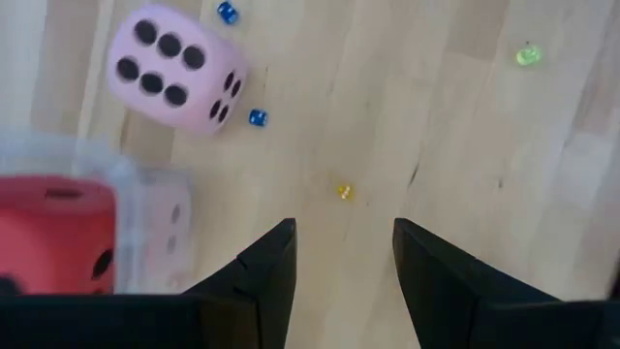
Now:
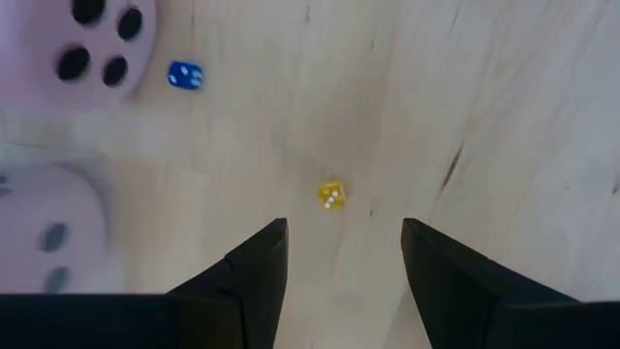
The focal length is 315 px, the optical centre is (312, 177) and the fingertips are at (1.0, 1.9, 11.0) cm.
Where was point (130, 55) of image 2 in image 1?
[230, 104]
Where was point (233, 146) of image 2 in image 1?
[282, 160]
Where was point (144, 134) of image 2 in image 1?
[227, 152]
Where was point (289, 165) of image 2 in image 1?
[317, 171]
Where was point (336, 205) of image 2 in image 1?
[346, 197]
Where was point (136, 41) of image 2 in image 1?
[234, 96]
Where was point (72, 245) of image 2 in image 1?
[180, 222]
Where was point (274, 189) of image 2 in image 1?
[305, 188]
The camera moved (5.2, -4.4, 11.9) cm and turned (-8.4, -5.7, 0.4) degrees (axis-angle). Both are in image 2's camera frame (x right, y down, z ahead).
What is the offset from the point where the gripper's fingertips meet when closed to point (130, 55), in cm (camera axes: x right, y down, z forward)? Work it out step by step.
Match in image 1: (230, 104)
Lens distortion: small
Corrected for the turn = (230, 104) rotated by (8.4, 5.7, -0.4) degrees = (259, 56)
Shift in x = 259 - 130 = 129 px
Pixels from centre = 259 - 312 = -53 px
Depth = (focal length * move right - pixels from centre * move ahead) / shift = (315 * 5.2 - (-53) * 11.9) / 129 = (1638 - (-630.7)) / 129 = 2268.7 / 129 = 17.6 cm
Right of the camera: about -10.3 cm
Down from the camera: about -6.9 cm
Offset = (right, down, depth) - fingertips = (-10.3, -6.9, 17.6) - (1.0, 1.9, 11.0) = (-11.3, -8.8, 6.6) cm
Would the fingertips close on that exact spot? no
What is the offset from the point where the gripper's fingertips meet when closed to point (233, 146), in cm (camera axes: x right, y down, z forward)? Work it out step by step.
Match in image 1: (282, 160)
Lens distortion: small
Corrected for the turn = (282, 160) rotated by (8.4, 5.7, -0.4) degrees = (313, 113)
Shift in x = 313 - 233 = 80 px
Pixels from centre = 313 - 312 = 1 px
Depth = (focal length * move right - pixels from centre * move ahead) / shift = (315 * 5.2 - 1 * 11.9) / 80 = (1638 - 11.9) / 80 = 1626.1 / 80 = 20.3 cm
Right of the camera = (x - centre x) * depth / focal length = (233 - 312) * 20.3 / 315 = -5.1 cm
Down from the camera = (y - centre y) * depth / focal length = (146 - 177) * 20.3 / 315 = -2.0 cm
Offset = (right, down, depth) - fingertips = (-5.1, -2.0, 20.3) - (1.0, 1.9, 11.0) = (-6.1, -3.9, 9.3) cm
Would the fingertips close on that exact spot? no
